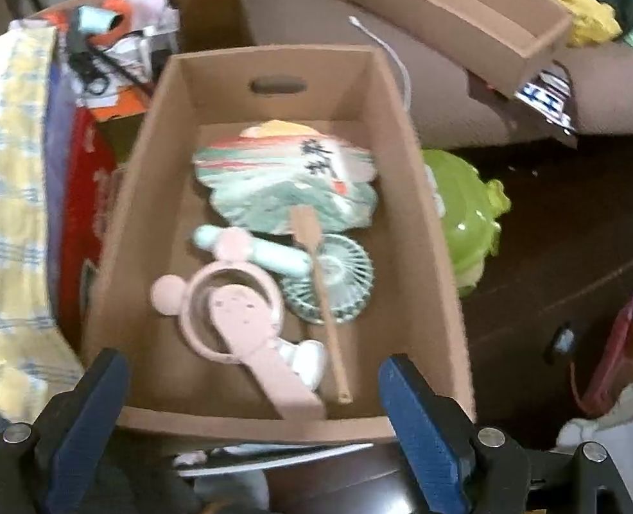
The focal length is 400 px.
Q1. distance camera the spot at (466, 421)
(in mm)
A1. Approximately 81 millimeters

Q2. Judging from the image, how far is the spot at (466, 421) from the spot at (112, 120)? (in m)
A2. Approximately 0.576 meters

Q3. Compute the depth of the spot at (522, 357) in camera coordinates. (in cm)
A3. Approximately 75.1 centimeters

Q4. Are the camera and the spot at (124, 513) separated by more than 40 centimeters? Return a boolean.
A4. False

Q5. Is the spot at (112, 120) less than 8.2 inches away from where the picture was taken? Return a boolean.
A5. False

